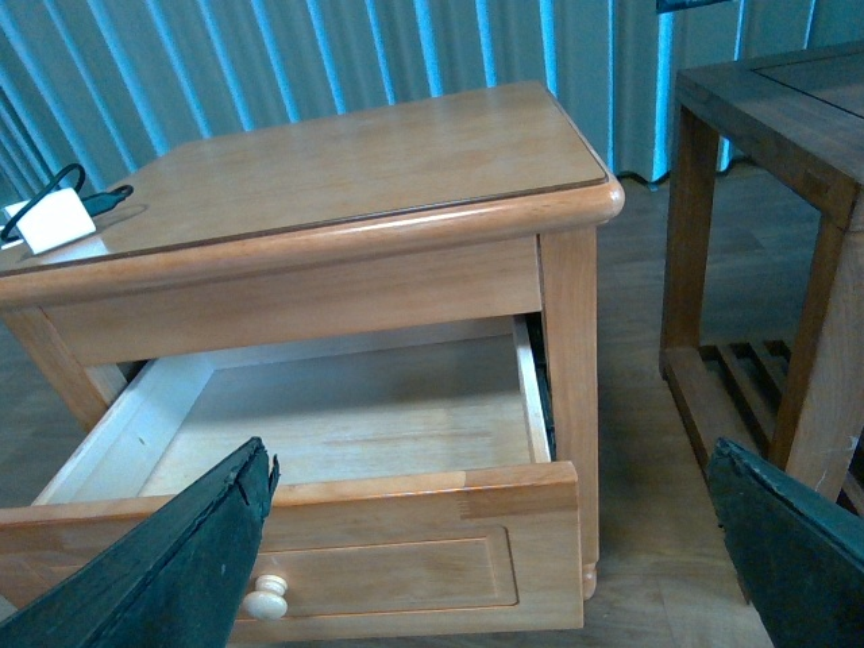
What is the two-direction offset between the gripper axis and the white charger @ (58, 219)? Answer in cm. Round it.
left 29 cm, then down 6 cm
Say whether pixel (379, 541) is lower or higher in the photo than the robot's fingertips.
lower
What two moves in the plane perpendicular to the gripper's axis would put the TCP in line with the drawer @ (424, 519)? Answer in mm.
left 13 mm, then down 160 mm
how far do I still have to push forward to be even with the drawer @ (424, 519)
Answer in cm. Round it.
about 12 cm
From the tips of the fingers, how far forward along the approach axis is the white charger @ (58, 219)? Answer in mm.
about 313 mm
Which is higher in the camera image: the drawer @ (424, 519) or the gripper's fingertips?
the gripper's fingertips
